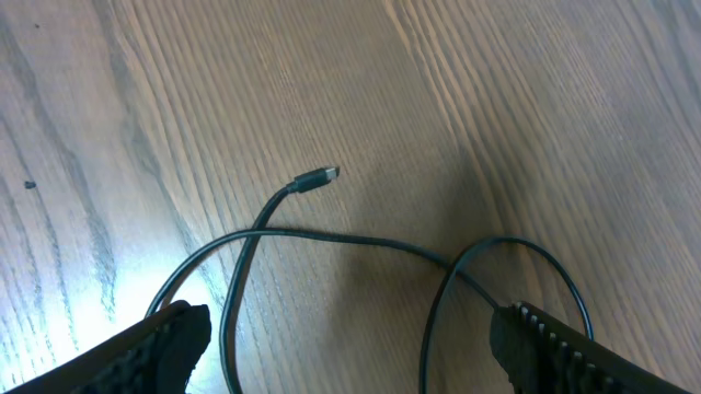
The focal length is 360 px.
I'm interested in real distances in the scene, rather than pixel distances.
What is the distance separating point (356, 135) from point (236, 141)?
8.1cm

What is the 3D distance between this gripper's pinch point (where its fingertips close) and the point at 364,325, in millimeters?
140

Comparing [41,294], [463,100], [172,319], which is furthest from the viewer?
[463,100]

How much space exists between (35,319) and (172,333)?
18.6 cm

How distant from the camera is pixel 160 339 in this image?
77mm

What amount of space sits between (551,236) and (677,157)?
0.457ft

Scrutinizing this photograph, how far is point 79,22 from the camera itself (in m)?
0.23

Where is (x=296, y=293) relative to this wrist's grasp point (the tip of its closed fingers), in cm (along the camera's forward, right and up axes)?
(12.9, -3.5, -2.7)

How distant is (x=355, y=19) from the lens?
0.27 metres

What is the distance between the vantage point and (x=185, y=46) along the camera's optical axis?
0.24 metres

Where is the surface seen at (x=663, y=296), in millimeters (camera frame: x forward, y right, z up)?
(263, 232, -74)

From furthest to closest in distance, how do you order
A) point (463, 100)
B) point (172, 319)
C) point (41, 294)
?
point (463, 100)
point (41, 294)
point (172, 319)

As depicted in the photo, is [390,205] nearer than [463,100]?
Yes

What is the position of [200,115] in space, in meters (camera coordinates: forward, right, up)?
(0.235, -0.101, 0.055)

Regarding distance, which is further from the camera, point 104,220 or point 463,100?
point 463,100

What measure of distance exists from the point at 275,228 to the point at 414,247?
0.09m

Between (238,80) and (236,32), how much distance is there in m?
0.04

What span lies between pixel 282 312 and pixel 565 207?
0.22 metres

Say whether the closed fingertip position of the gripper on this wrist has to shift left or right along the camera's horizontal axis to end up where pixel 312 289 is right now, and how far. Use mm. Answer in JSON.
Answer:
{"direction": "left", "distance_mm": 25}

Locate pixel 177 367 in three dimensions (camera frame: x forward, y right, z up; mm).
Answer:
(85, -42, -41)

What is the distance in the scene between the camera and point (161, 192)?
8.78 inches

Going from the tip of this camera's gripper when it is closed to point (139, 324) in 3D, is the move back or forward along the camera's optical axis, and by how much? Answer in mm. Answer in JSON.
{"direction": "back", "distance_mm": 18}

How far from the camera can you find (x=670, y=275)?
0.27 meters

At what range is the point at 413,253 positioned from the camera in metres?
0.24

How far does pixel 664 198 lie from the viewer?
0.916ft

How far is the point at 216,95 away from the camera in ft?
0.78

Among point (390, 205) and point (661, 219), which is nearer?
point (390, 205)
